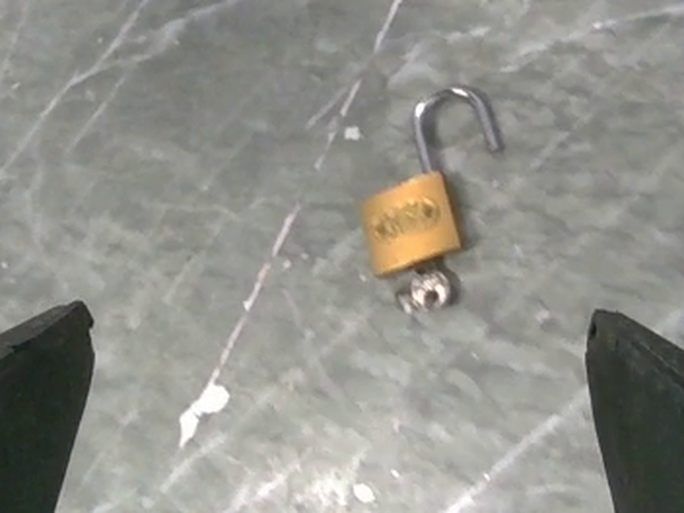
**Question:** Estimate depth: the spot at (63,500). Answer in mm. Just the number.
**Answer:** 395

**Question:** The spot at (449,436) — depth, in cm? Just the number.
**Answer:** 30.8

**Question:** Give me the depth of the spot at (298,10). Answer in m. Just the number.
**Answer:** 0.372

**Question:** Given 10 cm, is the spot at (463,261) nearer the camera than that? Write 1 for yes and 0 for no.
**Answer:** 0

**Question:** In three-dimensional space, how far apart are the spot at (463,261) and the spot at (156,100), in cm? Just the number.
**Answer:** 17.9

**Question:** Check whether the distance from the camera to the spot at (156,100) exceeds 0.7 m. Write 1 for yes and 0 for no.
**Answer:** 0

